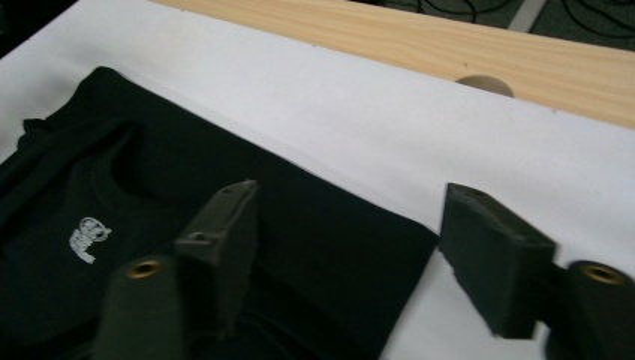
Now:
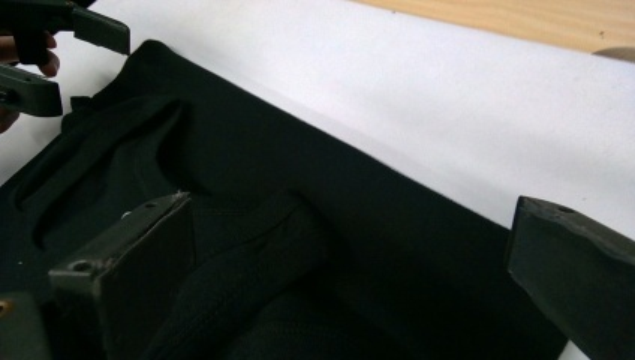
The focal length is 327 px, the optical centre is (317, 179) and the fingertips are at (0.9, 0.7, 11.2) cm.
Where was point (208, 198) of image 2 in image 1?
[158, 201]
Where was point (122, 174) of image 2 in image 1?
[79, 186]
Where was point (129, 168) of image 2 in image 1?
[86, 181]
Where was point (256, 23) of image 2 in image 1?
[200, 52]
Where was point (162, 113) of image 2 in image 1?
[115, 132]
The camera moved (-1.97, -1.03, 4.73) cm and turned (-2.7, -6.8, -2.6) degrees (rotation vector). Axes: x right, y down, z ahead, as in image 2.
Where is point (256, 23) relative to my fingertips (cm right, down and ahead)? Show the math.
Same point in image 1: (200, 52)
Lens distortion: small, but the point shifts too little to triangulate reliably
Estimated depth ≈ 29.3 cm
Right of the camera = (x - centre x) × depth / focal length = (256 - 317) × 29.3 / 327 = -5.5 cm
Down from the camera = (y - centre y) × depth / focal length = (23 - 179) × 29.3 / 327 = -14.0 cm
Offset = (right, down, depth) - fingertips = (-5.5, -14.0, 29.3) - (0.9, 0.7, 11.2) = (-6.4, -14.7, 18.1) cm
Between the fingers? no
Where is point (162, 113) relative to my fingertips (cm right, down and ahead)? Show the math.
Same point in image 1: (115, 132)
Lens distortion: small
Corrected for the turn = (115, 132) rotated by (2.7, 6.8, 2.6) degrees = (166, 112)
Parallax in x = 166 - 162 = 4 px, too small to triangulate
Estimated depth ≈ 24.1 cm
Right of the camera = (x - centre x) × depth / focal length = (162 - 317) × 24.1 / 327 = -11.4 cm
Down from the camera = (y - centre y) × depth / focal length = (113 - 179) × 24.1 / 327 = -4.9 cm
Offset = (right, down, depth) - fingertips = (-11.4, -4.9, 24.1) - (0.9, 0.7, 11.2) = (-12.3, -5.6, 12.9) cm
Between the fingers? no
